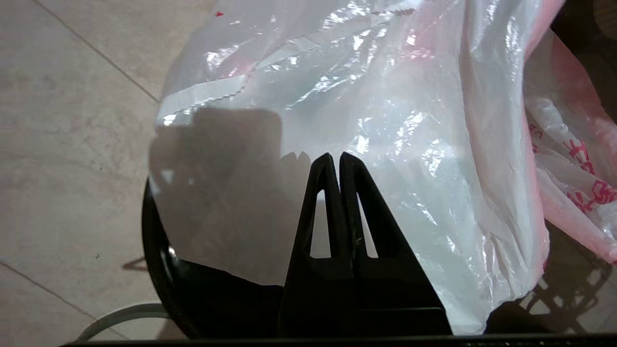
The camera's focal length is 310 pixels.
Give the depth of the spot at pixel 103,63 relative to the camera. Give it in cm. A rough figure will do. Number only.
43

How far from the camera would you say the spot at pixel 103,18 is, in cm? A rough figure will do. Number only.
43

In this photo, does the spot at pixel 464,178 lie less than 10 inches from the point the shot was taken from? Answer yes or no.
Yes.

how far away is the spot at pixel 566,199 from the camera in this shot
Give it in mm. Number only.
284

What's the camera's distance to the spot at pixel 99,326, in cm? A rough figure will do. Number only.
44

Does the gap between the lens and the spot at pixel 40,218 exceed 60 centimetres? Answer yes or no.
No.

